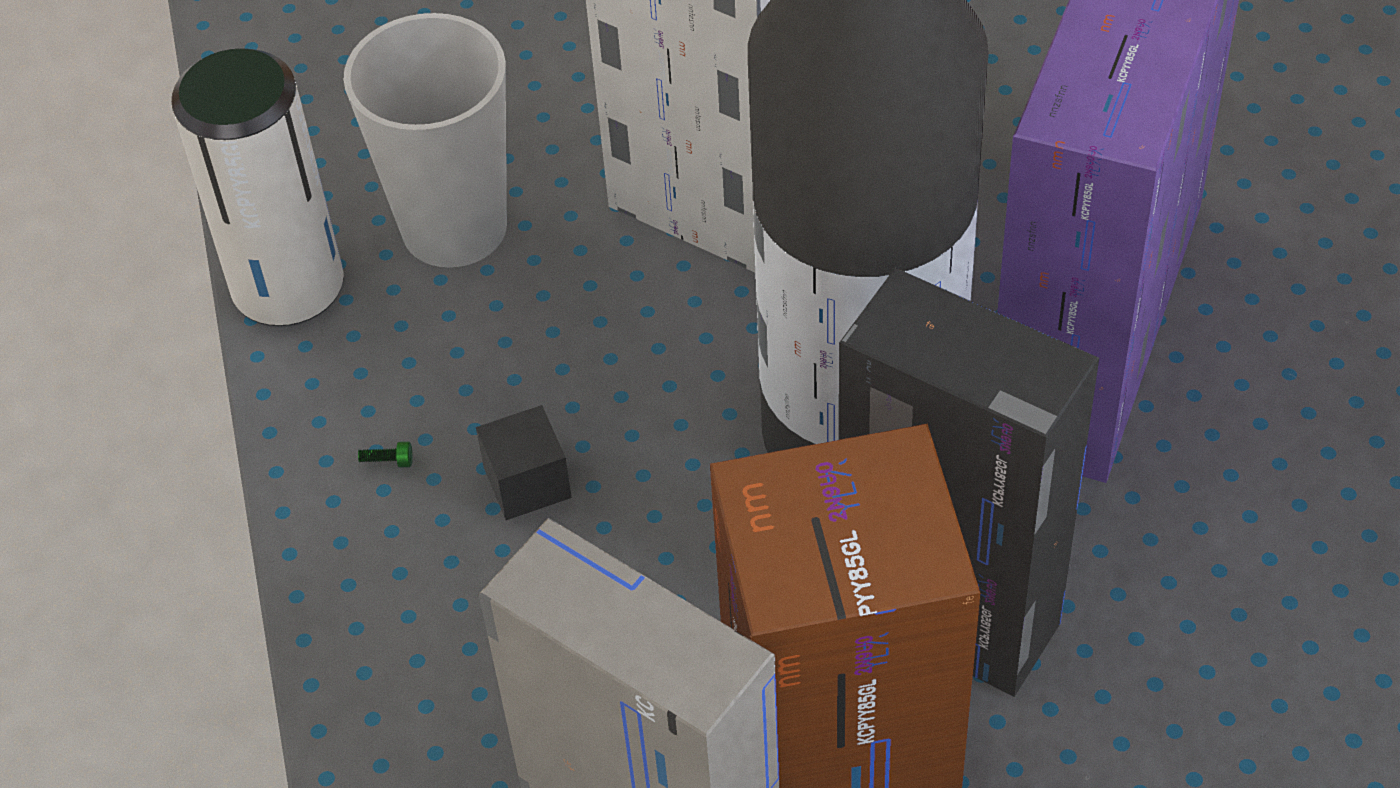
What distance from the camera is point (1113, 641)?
99.0 cm

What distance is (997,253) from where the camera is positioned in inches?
44.00

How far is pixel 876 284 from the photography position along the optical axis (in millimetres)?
915

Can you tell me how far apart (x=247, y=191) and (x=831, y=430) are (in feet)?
0.891

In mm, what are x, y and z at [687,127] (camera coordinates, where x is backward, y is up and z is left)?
(-1063, 118, 6)

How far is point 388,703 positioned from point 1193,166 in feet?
1.344

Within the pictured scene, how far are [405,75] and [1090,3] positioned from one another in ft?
1.088

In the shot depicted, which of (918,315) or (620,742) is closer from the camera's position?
(620,742)

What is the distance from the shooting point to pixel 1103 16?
0.925 metres

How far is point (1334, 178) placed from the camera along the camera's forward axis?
1136 mm

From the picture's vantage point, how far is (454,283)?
1.121 metres

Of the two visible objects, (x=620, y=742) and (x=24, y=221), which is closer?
(x=620, y=742)

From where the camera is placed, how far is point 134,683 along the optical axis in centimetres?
184.1

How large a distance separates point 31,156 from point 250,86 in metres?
1.239

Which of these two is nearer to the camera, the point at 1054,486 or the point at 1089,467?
the point at 1054,486

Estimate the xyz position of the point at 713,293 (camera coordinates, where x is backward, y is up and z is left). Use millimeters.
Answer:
(-1110, 47, -6)

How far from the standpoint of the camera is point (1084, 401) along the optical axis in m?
0.860
